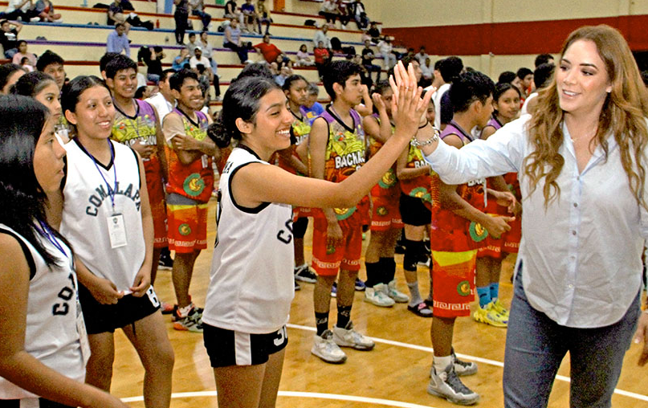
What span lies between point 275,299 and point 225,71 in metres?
15.6

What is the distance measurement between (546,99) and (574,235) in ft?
1.75

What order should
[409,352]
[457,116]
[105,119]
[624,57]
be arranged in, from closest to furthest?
[624,57] < [105,119] < [457,116] < [409,352]

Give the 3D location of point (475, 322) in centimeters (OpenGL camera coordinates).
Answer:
(123, -96, -552)

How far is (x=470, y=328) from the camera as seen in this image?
17.7 feet

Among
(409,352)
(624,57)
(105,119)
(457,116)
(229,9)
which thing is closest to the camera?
(624,57)

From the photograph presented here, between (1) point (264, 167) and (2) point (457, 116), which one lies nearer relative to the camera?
(1) point (264, 167)

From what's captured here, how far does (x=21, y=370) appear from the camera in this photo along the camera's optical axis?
1872 mm

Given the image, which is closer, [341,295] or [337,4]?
[341,295]

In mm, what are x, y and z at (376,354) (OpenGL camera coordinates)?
(374, -1078, -4901)

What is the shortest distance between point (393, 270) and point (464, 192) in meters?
1.79

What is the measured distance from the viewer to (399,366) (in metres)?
4.67

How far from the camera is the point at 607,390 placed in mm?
2453

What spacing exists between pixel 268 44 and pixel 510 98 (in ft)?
45.5

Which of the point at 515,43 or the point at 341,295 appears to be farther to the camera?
the point at 515,43

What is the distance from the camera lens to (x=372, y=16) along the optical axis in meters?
23.8

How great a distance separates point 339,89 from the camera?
477 cm

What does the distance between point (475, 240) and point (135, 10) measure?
52.9ft

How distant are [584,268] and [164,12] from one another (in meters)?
18.1

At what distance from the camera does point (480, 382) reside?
4.38m

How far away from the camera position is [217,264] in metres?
2.77

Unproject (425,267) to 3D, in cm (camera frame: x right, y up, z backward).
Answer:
(106, -66, -713)

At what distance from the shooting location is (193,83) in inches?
210
